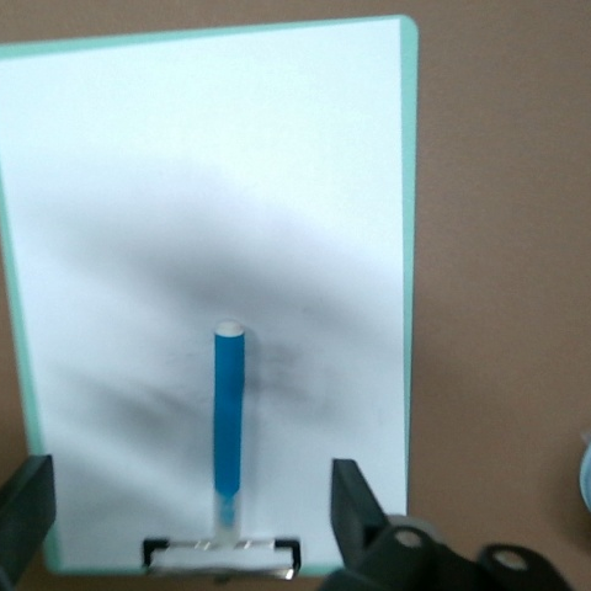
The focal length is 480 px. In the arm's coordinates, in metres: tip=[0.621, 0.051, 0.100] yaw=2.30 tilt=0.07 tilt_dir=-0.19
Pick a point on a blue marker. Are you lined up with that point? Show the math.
Blue marker: at (229, 333)
Where the gripper would land: (216, 379)
Offset right in the picture: about 0.007 m
Offset up in the picture: about 0.026 m
Picture right, in the arm's axes = (cos(yaw), sin(yaw)) = (cos(2.30), sin(2.30)) = (-0.666, 0.746)
Picture up, in the arm's axes = (-sin(yaw), cos(yaw)) = (-0.746, -0.666)
Move = offset right * picture right + offset up * picture up = 0.007 * (-0.666, 0.746) + 0.026 * (-0.746, -0.666) = (-0.024, -0.012) m
New position = tip + move = (0.621, 0.051) + (-0.024, -0.012) = (0.597, 0.039) m
Distance to move = sqrt((-0.024)^2 + (-0.012)^2) = 0.027 m
Lined up (within 0.02 m)? 0.027 >= 0.02, so no
